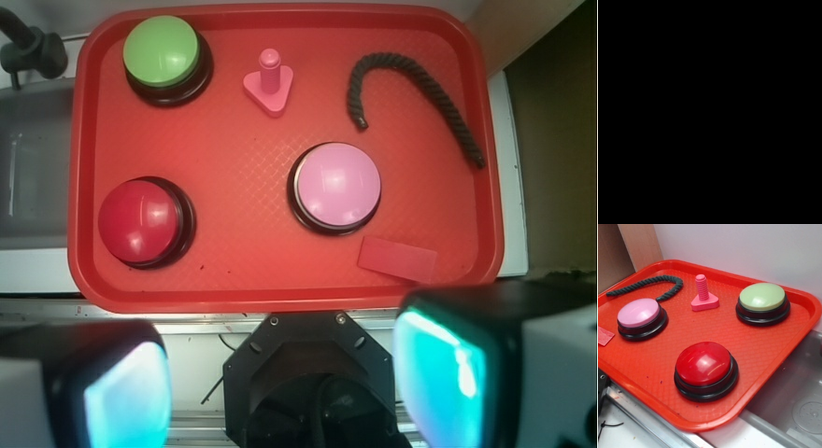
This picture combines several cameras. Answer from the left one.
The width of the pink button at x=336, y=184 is 2.9 inches.
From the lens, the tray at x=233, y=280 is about 11.5 inches away.
